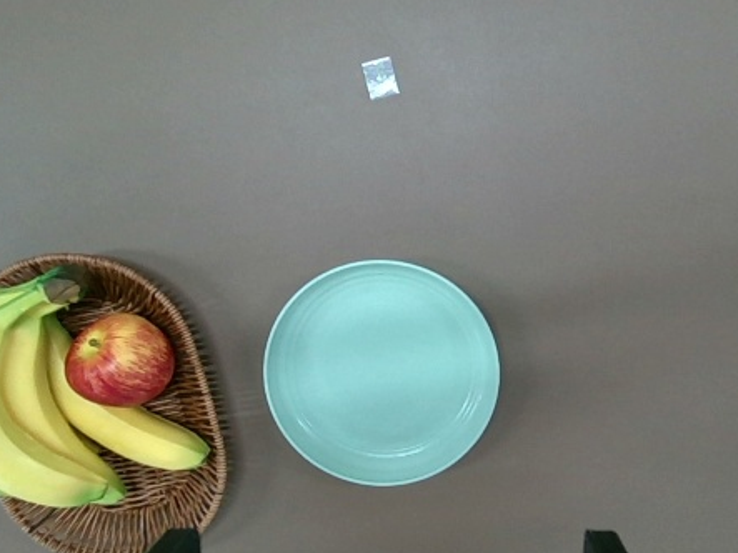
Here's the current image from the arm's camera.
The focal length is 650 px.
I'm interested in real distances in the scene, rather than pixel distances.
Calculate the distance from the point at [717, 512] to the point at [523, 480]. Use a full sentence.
The point at [523, 480] lies at a distance from the point at [717, 512] of about 18.3 centimeters.
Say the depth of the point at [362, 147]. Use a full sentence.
The point at [362, 147] sits 53.8 centimeters from the camera.
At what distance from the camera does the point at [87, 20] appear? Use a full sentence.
In camera coordinates, the point at [87, 20] has a depth of 54.4 centimeters.
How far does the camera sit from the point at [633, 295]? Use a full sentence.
Along the camera's viewing axis, the point at [633, 295] is 53.4 centimeters out.
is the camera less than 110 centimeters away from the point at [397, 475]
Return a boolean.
true
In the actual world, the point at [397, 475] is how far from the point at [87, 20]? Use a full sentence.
The distance of the point at [397, 475] from the point at [87, 20] is about 45.0 centimeters.
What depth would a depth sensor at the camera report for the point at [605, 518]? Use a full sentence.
From the viewpoint of this photo, the point at [605, 518] is 56.8 centimeters away.
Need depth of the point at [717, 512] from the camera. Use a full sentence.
Measured from the camera, the point at [717, 512] is 55.6 centimeters away.
